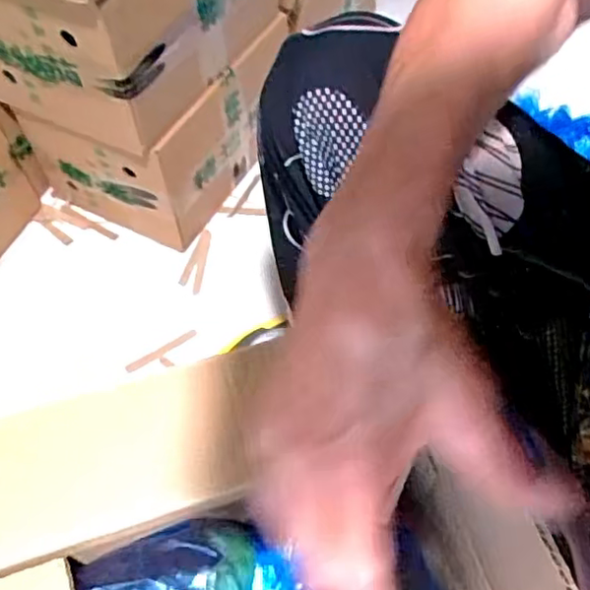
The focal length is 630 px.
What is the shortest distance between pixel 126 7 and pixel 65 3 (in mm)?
56

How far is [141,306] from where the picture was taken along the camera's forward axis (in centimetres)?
78.8

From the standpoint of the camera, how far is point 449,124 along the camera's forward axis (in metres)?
0.258

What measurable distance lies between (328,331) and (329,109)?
169 mm

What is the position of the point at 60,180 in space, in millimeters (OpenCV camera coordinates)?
(-300, -147, 825)

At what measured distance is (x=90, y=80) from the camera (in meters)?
0.609

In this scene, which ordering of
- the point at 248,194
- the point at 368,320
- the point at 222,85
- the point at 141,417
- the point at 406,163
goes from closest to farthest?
1. the point at 368,320
2. the point at 406,163
3. the point at 141,417
4. the point at 222,85
5. the point at 248,194

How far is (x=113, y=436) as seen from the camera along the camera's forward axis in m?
0.376

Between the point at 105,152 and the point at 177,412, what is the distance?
431 millimetres

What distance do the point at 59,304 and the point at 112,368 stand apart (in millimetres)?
116

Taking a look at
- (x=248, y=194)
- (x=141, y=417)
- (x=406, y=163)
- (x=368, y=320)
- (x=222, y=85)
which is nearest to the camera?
(x=368, y=320)

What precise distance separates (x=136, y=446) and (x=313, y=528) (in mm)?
149

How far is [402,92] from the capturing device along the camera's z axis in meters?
0.265

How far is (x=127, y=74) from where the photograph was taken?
592 millimetres

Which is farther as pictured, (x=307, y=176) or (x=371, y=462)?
(x=307, y=176)

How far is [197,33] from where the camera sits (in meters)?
0.661

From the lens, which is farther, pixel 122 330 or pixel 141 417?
pixel 122 330

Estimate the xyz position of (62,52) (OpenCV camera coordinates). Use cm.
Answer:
(-21.5, -22.5, 59.2)

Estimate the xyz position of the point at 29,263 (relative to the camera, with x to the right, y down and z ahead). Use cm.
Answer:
(-33.3, -4.0, 81.1)

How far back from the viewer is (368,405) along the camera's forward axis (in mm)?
227

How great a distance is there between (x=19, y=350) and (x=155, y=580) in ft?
1.632

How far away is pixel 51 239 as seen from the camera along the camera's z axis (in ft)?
2.742
